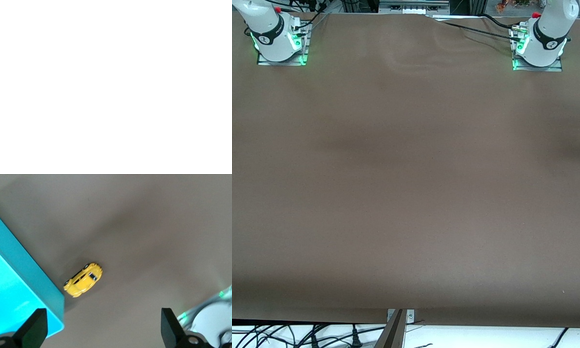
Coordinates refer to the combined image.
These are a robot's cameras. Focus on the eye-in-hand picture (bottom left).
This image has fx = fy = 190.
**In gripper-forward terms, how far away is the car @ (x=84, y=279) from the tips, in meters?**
Approx. 0.300 m

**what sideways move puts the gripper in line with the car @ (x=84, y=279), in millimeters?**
Left 70 mm

